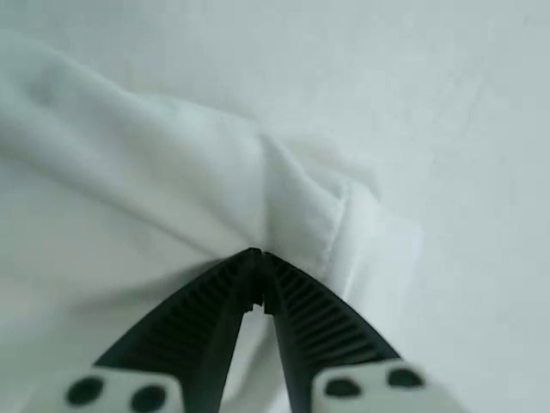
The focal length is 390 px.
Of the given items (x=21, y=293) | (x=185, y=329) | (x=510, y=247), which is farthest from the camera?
(x=510, y=247)

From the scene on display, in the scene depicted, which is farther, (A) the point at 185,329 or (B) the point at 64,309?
(B) the point at 64,309

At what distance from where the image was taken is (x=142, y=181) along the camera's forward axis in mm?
123

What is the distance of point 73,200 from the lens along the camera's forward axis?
12.1 cm

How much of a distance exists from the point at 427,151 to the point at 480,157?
0.79 inches

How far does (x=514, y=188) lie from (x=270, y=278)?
0.093 m

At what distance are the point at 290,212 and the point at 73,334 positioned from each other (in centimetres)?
8.3

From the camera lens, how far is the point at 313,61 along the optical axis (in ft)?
0.389

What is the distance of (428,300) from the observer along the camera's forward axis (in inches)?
5.56

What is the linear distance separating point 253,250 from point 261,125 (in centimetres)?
4.3

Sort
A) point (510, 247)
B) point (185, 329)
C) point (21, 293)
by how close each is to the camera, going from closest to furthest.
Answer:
point (185, 329)
point (21, 293)
point (510, 247)

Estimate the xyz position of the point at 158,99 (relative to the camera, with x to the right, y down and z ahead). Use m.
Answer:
(-0.037, -0.032, 0.115)

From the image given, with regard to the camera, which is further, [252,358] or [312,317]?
[252,358]

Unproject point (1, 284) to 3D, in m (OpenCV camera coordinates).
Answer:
(-0.087, 0.024, 0.119)

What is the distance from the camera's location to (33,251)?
0.119m

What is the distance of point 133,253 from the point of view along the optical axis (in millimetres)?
128

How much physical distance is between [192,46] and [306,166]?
0.050 m

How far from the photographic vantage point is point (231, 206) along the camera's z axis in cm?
13.1

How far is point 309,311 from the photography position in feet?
0.358

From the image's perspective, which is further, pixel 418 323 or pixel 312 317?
pixel 418 323

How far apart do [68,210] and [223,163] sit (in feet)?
0.163

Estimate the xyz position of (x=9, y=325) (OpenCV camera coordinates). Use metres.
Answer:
(-0.088, 0.038, 0.124)

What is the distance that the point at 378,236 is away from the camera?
13.6 centimetres
